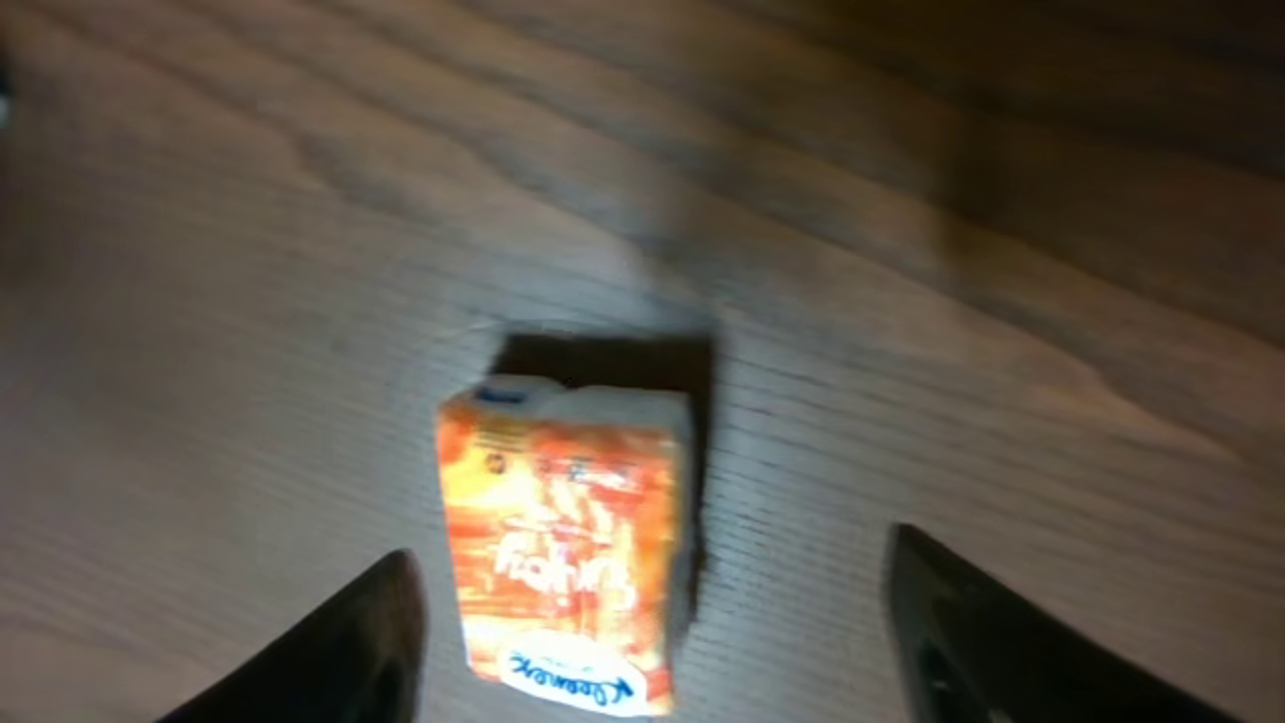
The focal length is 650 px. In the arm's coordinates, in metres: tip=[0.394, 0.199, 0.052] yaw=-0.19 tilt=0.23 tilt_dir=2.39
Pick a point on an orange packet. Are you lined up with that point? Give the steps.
Orange packet: at (559, 458)
Where the gripper would land: (670, 489)
Gap right in the picture ≈ -0.021 m
Gap up in the picture ≈ 0.004 m
Picture right, in the arm's axes = (cos(yaw), sin(yaw)) = (cos(-0.19), sin(-0.19)) = (0.982, -0.189)
Picture up, in the arm's axes = (-sin(yaw), cos(yaw)) = (0.189, 0.982)
Move = gap right · picture right + gap up · picture up = -0.021 · (0.982, -0.189) + 0.004 · (0.189, 0.982) = (-0.020, 0.008) m
Goal = tip + move = (0.394, 0.199) + (-0.020, 0.008) = (0.374, 0.207) m
Distance to move = √((-0.020)² + 0.008²) = 0.022 m
Lined up (within 0.02 m)? 0.022 ≥ 0.02, so no
